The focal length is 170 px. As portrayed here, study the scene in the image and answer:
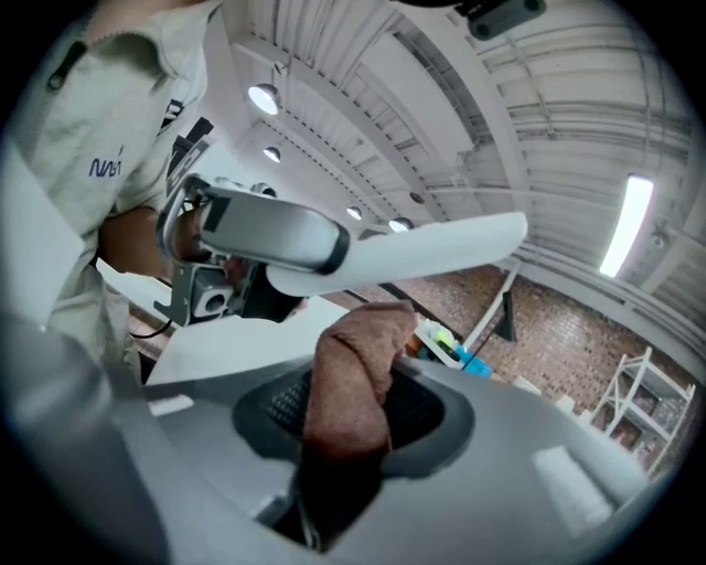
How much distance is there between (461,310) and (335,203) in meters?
5.361

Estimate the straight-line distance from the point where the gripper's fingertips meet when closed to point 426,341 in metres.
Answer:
0.764

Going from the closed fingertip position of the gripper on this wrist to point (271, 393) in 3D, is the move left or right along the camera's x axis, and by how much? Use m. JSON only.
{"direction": "left", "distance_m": 0.029}

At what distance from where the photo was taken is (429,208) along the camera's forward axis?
3.260 metres

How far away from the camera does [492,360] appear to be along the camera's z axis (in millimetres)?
1895

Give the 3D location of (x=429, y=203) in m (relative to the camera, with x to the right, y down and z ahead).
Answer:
(1.595, -1.533, 3.221)

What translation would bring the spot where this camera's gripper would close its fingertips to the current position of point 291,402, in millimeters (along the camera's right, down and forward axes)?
(-23, 7, -41)

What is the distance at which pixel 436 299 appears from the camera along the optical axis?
318.5cm

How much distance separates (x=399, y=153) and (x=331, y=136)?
1849 mm

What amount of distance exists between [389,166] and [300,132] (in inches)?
102.21

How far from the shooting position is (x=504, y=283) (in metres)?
2.193

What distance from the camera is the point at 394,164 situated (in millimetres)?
2625

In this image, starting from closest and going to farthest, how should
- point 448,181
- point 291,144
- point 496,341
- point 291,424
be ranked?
1. point 291,424
2. point 496,341
3. point 448,181
4. point 291,144

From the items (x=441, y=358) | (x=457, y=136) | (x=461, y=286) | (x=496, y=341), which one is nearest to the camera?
(x=441, y=358)

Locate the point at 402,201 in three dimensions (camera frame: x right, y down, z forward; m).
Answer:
(1.271, -1.993, 4.179)

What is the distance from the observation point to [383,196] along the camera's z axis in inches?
187.02

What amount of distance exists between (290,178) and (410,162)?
4.176 m

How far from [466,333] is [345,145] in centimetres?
460.0

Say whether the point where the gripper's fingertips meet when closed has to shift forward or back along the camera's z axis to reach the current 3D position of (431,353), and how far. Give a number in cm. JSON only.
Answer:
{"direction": "forward", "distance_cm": 60.4}

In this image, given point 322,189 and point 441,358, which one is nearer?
point 441,358

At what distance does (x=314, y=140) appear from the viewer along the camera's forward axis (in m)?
3.510

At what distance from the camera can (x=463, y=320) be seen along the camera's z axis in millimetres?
2559

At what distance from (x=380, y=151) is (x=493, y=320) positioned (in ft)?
11.073

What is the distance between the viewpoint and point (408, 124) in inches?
64.80

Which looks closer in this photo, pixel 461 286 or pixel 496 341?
pixel 496 341

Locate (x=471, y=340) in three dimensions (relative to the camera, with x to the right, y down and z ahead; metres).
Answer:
(1.822, 1.015, 2.195)

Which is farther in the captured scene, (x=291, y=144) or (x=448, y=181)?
(x=291, y=144)
